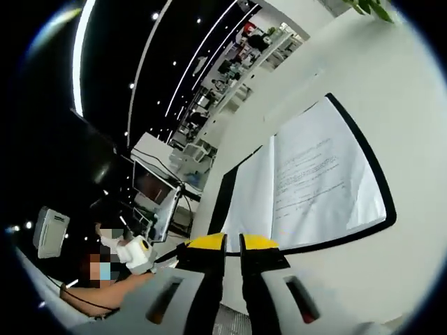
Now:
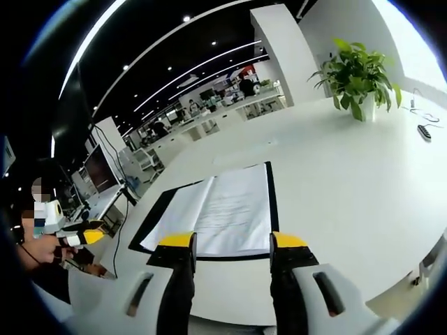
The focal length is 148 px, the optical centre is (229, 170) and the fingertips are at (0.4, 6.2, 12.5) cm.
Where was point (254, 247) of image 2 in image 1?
[367, 218]
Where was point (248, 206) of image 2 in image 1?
[335, 158]
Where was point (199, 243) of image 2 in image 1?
[287, 230]
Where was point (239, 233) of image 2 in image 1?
[338, 201]
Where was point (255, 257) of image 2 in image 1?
[369, 232]
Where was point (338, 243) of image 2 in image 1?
out of view
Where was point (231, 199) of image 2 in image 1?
[307, 155]
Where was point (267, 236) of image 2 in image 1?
[378, 195]
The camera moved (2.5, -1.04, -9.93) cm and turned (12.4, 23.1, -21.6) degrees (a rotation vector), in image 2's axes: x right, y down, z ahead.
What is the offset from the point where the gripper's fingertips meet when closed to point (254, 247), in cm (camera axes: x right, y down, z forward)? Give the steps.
Match in image 1: (367, 218)
Lens distortion: too large to triangulate
Depth by eye ≈ 23.0 cm
Right of the camera ≈ 4.5 cm
Down from the camera ≈ 13.3 cm
From the fingertips = (right, down, depth) - fingertips = (4.5, 13.3, 23.0) - (0.4, 6.2, 12.5) = (4.1, 7.1, 10.5) cm
Is that point where the fingertips would close? no
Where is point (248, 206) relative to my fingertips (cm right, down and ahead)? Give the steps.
Match in image 1: (335, 158)
Lens distortion: too large to triangulate
Depth by eye ≈ 32.8 cm
Right of the camera ≈ 4.5 cm
Down from the camera ≈ 8.3 cm
From the fingertips = (right, down, depth) - fingertips = (4.5, 8.3, 32.8) - (0.4, 6.2, 12.5) = (4.1, 2.1, 20.3) cm
Is that point where the fingertips would close? no
